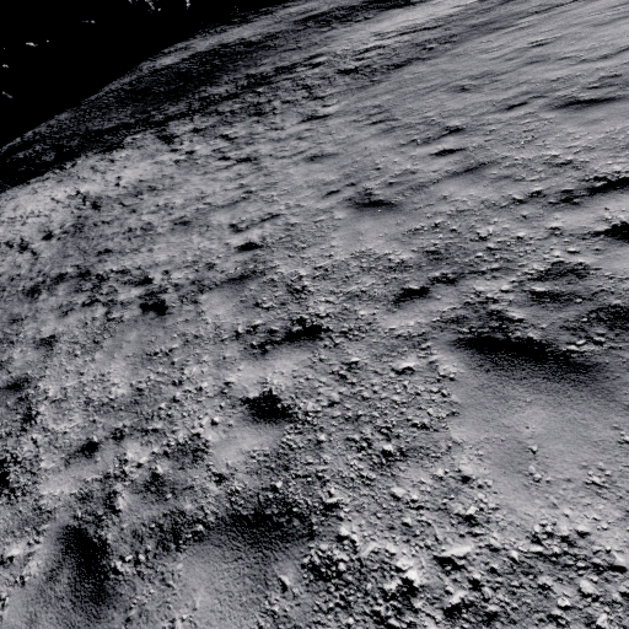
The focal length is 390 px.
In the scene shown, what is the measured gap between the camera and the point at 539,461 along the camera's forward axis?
257cm

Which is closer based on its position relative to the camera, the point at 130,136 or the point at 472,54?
the point at 472,54

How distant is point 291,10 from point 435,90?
139 feet

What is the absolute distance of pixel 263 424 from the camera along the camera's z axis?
12.8ft

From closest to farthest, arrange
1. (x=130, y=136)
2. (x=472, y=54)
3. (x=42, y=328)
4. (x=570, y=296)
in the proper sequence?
(x=570, y=296) → (x=42, y=328) → (x=472, y=54) → (x=130, y=136)

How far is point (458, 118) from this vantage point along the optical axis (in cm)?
824

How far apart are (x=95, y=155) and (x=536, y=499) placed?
30.2 m

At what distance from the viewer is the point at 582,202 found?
4.40 metres

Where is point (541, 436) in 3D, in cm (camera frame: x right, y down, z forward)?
(161, 86, 268)

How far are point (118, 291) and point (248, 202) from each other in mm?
3489

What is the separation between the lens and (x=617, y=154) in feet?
15.8

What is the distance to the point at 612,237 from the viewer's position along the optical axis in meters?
3.78

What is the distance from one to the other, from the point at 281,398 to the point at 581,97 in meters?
7.42

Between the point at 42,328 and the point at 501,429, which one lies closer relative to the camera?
the point at 501,429

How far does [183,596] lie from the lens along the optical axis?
2963mm

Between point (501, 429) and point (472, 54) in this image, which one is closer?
point (501, 429)

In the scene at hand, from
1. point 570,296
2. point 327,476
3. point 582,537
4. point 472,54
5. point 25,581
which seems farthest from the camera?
point 472,54

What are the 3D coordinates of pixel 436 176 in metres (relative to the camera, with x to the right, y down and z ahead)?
(2.11, -2.37, 6.51)

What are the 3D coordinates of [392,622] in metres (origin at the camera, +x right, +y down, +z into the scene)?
(0.46, 1.78, 2.30)

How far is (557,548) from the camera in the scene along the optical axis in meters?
2.19

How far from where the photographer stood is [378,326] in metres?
4.26

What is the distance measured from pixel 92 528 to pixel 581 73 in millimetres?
10773

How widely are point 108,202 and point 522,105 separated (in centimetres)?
1512
